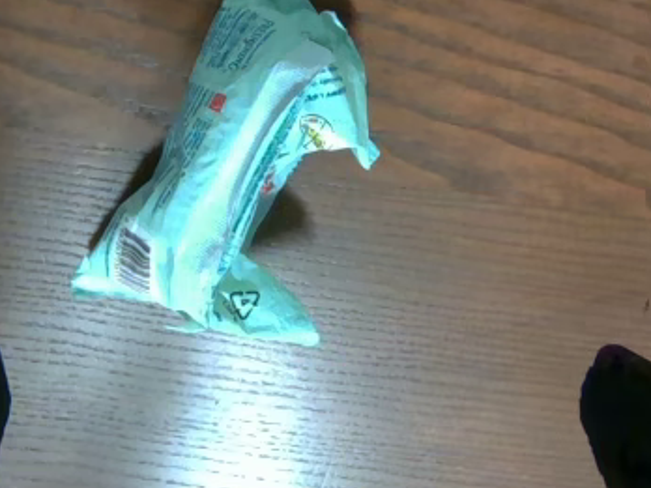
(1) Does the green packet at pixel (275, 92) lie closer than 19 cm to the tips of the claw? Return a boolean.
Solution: true
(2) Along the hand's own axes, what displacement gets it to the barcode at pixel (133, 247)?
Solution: left: 4.6 cm; down: 3.0 cm; forward: 8.1 cm
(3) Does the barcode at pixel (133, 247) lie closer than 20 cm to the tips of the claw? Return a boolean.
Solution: true
